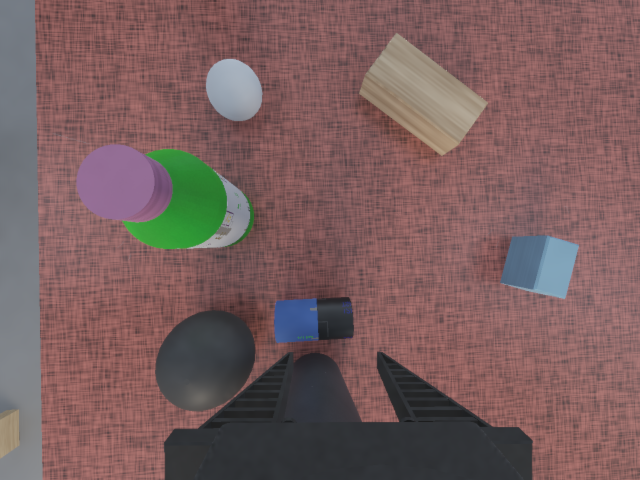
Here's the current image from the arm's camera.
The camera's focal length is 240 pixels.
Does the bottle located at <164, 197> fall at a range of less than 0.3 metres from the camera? Yes.
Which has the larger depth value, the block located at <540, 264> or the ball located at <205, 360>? block
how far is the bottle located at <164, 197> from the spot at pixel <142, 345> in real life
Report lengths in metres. 0.176
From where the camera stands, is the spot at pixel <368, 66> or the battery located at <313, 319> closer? battery located at <313, 319>
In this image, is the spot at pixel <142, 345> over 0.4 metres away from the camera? No.
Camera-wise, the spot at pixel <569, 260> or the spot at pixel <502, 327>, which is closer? spot at pixel <569, 260>
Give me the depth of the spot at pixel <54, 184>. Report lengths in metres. 0.211
